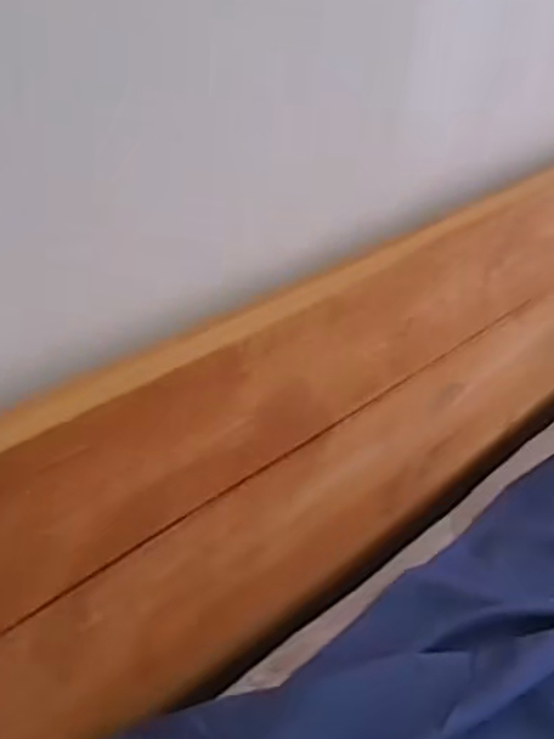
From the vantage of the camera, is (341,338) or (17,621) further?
(341,338)

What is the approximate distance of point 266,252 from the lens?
30.17 inches

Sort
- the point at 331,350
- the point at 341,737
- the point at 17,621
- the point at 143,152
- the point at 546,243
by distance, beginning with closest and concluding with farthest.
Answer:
1. the point at 17,621
2. the point at 341,737
3. the point at 331,350
4. the point at 143,152
5. the point at 546,243

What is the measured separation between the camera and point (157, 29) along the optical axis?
69.2 cm

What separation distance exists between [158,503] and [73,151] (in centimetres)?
30.9

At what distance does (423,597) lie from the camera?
2.230ft

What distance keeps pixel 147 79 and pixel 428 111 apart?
25.1 centimetres

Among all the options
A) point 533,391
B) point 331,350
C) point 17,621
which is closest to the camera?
point 17,621

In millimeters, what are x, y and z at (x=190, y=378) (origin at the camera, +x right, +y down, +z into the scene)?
(-54, 7, 506)

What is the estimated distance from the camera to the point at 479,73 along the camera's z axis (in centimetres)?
74.7

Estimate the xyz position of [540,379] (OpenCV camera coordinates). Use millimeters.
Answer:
(308, 14, 939)

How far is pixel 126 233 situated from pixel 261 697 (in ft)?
1.299

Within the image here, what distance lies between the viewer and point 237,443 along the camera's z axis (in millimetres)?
562

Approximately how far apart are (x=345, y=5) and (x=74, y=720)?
614mm

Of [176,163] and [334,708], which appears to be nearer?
[334,708]

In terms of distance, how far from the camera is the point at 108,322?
2.310 feet

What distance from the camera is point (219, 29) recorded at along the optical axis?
0.708m

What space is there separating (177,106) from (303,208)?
0.141 meters

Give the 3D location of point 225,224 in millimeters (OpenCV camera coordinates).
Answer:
(-47, -129, 748)

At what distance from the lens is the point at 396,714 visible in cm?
55.1

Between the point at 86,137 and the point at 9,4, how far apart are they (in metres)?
0.105

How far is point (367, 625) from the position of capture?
0.658 metres

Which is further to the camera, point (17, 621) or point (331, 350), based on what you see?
point (331, 350)
